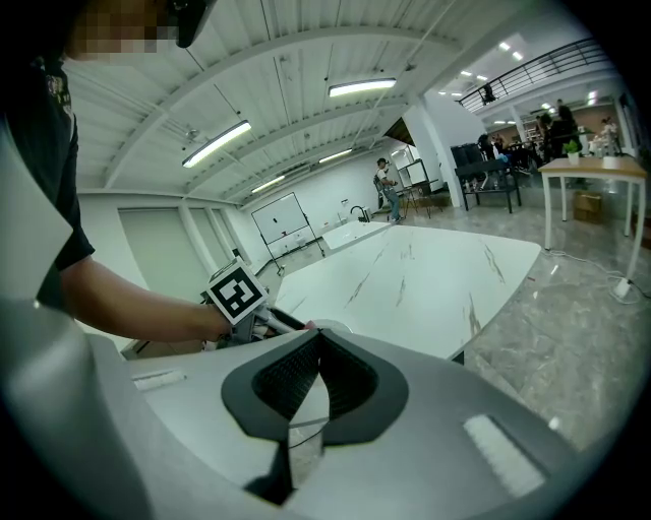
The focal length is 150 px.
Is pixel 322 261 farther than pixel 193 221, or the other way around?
pixel 193 221

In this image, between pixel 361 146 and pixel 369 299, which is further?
pixel 361 146

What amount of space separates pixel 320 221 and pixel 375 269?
15.097ft

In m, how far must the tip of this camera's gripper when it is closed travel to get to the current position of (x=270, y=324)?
0.14

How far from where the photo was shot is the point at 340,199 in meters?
4.82

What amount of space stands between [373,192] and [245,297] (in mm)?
5483

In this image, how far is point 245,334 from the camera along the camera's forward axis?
0.19 m

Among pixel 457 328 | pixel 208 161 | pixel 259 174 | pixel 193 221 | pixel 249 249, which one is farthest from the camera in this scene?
pixel 249 249

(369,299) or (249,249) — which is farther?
(249,249)

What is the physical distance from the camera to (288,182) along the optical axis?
4.65 metres

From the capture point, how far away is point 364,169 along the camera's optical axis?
470.5cm

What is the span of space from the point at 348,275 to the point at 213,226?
483.3cm

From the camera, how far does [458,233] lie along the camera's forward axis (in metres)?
0.43

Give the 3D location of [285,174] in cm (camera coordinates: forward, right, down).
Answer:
(449.0, -124.8, -262.5)

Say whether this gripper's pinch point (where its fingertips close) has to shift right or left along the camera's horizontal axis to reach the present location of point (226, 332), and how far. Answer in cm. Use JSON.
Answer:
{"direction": "left", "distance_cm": 13.9}

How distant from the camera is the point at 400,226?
0.78m

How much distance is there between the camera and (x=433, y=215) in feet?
9.78

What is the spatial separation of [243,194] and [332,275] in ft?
17.11

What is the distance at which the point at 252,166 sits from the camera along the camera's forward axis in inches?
140.64

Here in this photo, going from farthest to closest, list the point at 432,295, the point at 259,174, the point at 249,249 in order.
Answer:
the point at 249,249 > the point at 259,174 > the point at 432,295

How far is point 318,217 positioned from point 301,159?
1.89 m

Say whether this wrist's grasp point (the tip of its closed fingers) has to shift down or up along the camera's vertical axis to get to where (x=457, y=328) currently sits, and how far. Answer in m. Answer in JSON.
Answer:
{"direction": "down", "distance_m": 0.061}

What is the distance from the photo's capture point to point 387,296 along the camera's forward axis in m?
0.35

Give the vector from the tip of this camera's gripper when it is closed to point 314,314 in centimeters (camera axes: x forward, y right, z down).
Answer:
(29.7, -1.9, 10.6)

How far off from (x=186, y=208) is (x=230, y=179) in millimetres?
1407

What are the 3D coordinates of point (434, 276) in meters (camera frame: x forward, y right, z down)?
(0.319, 0.263, 0.049)

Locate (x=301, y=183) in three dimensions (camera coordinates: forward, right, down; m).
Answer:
(4.674, -0.740, -2.366)
